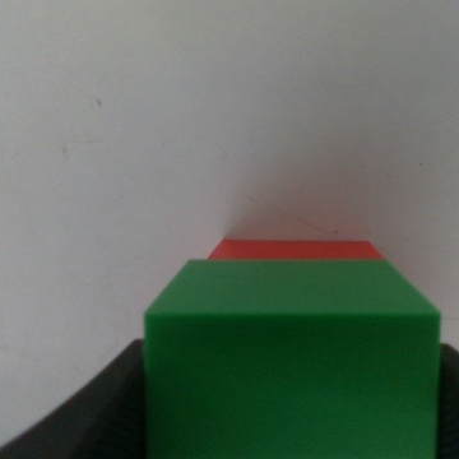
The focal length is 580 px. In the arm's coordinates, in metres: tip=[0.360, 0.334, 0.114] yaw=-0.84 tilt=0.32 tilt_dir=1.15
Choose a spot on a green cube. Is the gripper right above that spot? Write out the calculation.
Green cube: at (291, 346)
Going straight down, the gripper lands at: (288, 381)
Gap right in the image ≈ 0.001 m
Gap up in the image ≈ 0.010 m
Image right, in the arm's axes = (cos(yaw), sin(yaw)) = (cos(-0.84), sin(-0.84)) = (0.667, -0.745)
Image up, in the arm's axes = (-sin(yaw), cos(yaw)) = (0.745, 0.667)
Move = gap right × image right + gap up × image up = 0.001 × (0.667, -0.745) + 0.010 × (0.745, 0.667) = (0.008, 0.006) m
New position = tip + move = (0.360, 0.334) + (0.008, 0.006) = (0.368, 0.340) m
Length of the move = √(0.008² + 0.006²) = 0.010 m
Lined up (within 0.02 m)? 0.010 < 0.02, so yes
